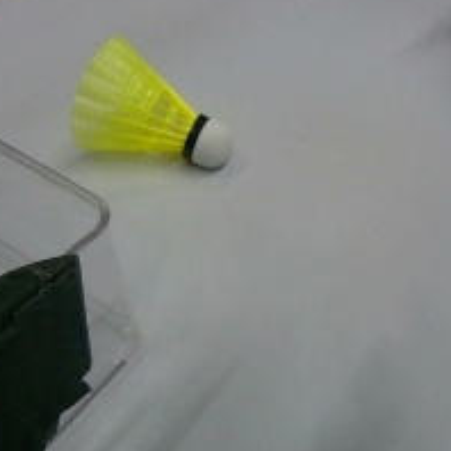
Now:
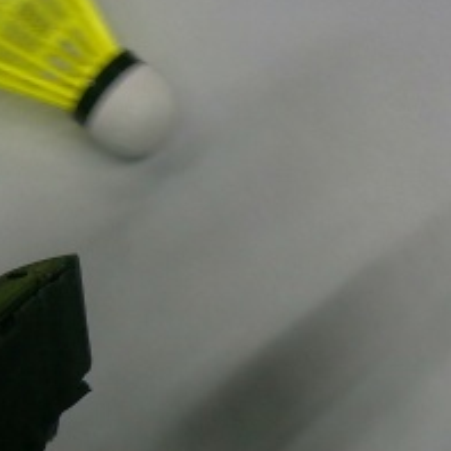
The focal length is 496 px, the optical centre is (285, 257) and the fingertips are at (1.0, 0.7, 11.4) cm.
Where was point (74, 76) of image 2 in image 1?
[181, 133]
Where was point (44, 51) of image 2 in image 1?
[165, 125]
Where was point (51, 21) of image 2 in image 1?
[165, 110]
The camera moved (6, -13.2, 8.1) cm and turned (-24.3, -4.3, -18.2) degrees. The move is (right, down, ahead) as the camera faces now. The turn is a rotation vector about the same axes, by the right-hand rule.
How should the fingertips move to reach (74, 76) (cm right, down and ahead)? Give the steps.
Same point in image 1: (181, 133)
Lens distortion: small
With the camera's turn undone = (181, 133) rotated by (24.3, 4.3, 18.2) degrees = (291, -158)
Shift in y = -158 - 76 = -234 px
Pixels from centre = -158 - 257 = -415 px
Depth = (focal length * move down - pixels from centre * move ahead) / shift = (496 * (-13.2) - (-415) * 8.1) / (-234) = (-6547.2 - (-3361.5)) / (-234) = -3185.7 / (-234) = 13.6 cm
Right of the camera = (x - centre x) * depth / focal length = (74 - 285) * 13.6 / 496 = -5.8 cm
Down from the camera = (y - centre y) * depth / focal length = (76 - 257) * 13.6 / 496 = -5.0 cm
From the fingertips = (right, down, depth) - fingertips = (-5.8, -5.0, 13.6) - (1.0, 0.7, 11.4) = (-6.8, -5.7, 2.2) cm
Between the fingers? no
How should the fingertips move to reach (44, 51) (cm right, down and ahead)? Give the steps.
Same point in image 1: (165, 125)
Lens distortion: small
With the camera's turn undone = (165, 125) rotated by (24.3, 4.3, 18.2) degrees = (275, -176)
Shift in x = 275 - 44 = 231 px
Pixels from centre = 275 - 285 = -10 px
Depth = (focal length * move right - pixels from centre * move ahead) / shift = (496 * 6 - (-10) * 8.1) / 231 = (2976 - (-81)) / 231 = 3057 / 231 = 13.2 cm
Right of the camera = (x - centre x) * depth / focal length = (44 - 285) * 13.2 / 496 = -6.4 cm
Down from the camera = (y - centre y) * depth / focal length = (51 - 257) * 13.2 / 496 = -5.5 cm
From the fingertips = (right, down, depth) - fingertips = (-6.4, -5.5, 13.2) - (1.0, 0.7, 11.4) = (-7.4, -6.2, 1.8) cm
Between the fingers? no
